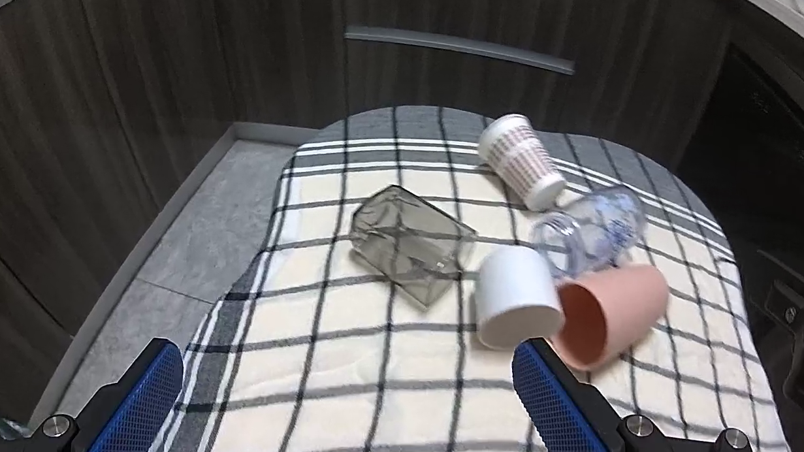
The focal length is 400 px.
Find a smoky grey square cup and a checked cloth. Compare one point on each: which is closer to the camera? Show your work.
Smoky grey square cup: at (411, 245), depth: about 31.8 cm
Checked cloth: at (353, 438), depth: about 26.0 cm
Compare the depths: 26.0 < 31.8
Closer to the camera: checked cloth
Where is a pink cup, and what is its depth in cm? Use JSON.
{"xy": [611, 314], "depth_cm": 24.4}
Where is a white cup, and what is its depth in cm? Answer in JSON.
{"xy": [516, 301], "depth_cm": 26.5}
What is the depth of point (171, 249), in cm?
102.4
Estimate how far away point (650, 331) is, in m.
0.301
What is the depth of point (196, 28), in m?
0.937
